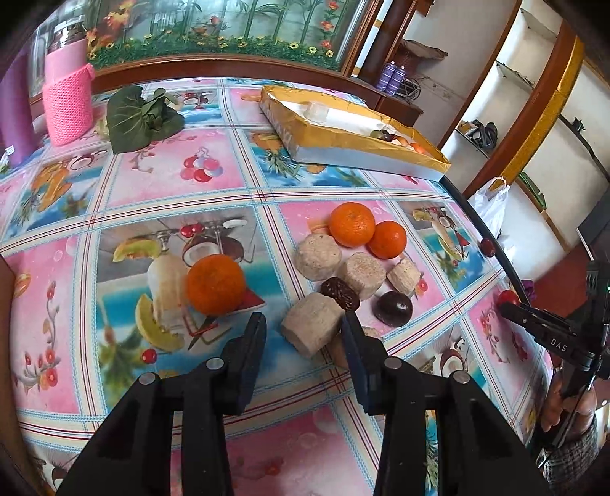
**Question:** The surface at column 154, row 301 and the long yellow-lined shallow box at column 343, row 140: which one is nearer to the camera? Return JSON.
**Answer:** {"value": "surface at column 154, row 301"}

**Question:** The lone round orange tangerine at column 215, row 284 and the dark purple round fruit at column 394, row 307: which one is nearer to the camera? Return JSON.
**Answer:** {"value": "lone round orange tangerine"}

**Question:** The worktop at column 159, row 183 and the wrinkled dark red date at column 340, row 293: which one is nearer to the camera? Return JSON.
**Answer:** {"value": "wrinkled dark red date"}

**Question:** The surface at column 335, row 293 and the surface at column 293, row 68: which one is nearer to the camera? Return JSON.
**Answer:** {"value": "surface at column 335, row 293"}

**Question:** The surface at column 272, row 90 and the surface at column 435, row 77: which one is nearer to the camera? Return JSON.
**Answer:** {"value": "surface at column 272, row 90"}

**Question:** The surface at column 310, row 215 and the surface at column 161, row 327: which one is nearer to the camera? Return JSON.
**Answer:** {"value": "surface at column 161, row 327"}

**Question:** Determine the distance from the surface at column 293, row 68 to the long yellow-lined shallow box at column 343, row 140. Measure in mm. Return JSON.
**Answer:** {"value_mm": 1080}

**Question:** I'm wondering how far the wrinkled dark red date at column 340, row 293 is from the worktop at column 159, row 183. Measure in mm. Return JSON.
**Answer:** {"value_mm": 172}

